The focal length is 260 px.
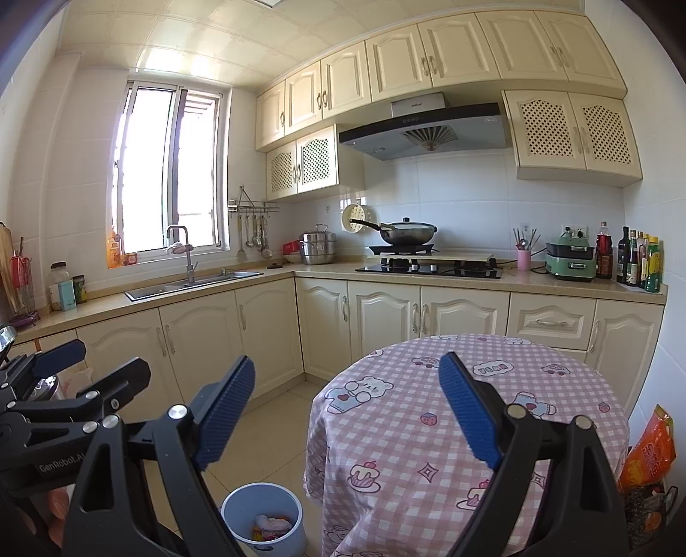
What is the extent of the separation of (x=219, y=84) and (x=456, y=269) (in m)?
2.247

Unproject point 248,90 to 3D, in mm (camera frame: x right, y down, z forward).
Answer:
(-840, -1699, 1694)

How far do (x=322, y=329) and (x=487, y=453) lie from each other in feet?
4.978

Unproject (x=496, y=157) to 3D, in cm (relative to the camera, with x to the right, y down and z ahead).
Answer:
(90.8, -77.8, 126.2)

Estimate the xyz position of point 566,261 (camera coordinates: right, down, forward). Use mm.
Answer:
(939, -111, 828)

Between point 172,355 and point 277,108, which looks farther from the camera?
point 277,108

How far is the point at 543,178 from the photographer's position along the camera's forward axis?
1080 mm

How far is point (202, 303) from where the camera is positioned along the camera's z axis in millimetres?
1123

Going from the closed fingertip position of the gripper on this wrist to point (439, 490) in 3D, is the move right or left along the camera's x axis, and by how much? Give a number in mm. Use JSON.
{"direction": "right", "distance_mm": 104}

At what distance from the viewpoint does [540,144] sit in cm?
86.9

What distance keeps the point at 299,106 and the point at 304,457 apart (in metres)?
2.133

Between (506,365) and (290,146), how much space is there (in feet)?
6.492

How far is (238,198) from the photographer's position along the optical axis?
1.826 metres

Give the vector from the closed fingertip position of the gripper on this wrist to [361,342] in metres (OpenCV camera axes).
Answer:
(0.086, 0.263, 1.272)

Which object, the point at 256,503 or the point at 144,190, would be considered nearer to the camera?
the point at 256,503

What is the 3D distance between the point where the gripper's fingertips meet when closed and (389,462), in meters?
0.236

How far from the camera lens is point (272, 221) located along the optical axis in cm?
209.4

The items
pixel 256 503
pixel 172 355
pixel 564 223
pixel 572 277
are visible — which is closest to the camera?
pixel 256 503

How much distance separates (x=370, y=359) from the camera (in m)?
0.571

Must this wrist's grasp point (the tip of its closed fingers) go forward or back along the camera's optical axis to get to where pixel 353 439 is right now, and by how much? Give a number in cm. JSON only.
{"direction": "forward", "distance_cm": 19.1}

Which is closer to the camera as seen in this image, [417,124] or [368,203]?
[417,124]

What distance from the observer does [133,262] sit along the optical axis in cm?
125.7

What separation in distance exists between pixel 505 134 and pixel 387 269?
3.437ft

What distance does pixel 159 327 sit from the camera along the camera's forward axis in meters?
0.944

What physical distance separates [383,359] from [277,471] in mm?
847

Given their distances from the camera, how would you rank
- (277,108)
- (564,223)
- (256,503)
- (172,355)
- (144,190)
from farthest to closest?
(277,108)
(144,190)
(564,223)
(172,355)
(256,503)

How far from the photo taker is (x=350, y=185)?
1699 mm
